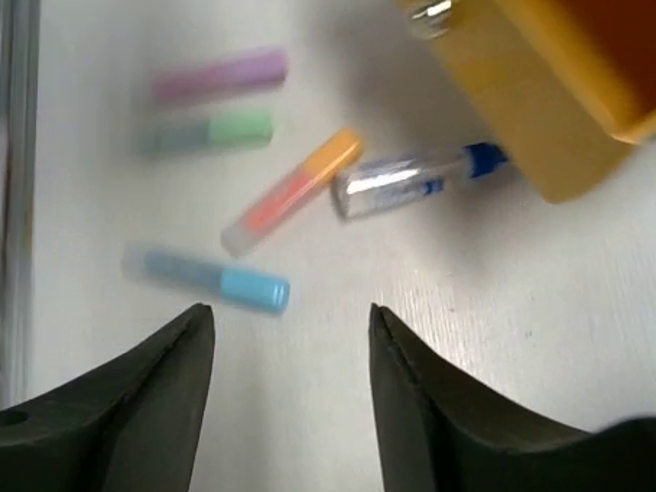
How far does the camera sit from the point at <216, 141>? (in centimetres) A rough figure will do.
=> 41 centimetres.
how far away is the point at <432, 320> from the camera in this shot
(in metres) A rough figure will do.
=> 0.38 metres.
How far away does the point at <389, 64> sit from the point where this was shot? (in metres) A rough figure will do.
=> 0.43 metres.
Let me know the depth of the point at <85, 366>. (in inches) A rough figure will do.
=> 15 inches.
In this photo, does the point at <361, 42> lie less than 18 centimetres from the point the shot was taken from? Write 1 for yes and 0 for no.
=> 0
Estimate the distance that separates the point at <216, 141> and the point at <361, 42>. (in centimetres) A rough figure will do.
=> 13 centimetres.
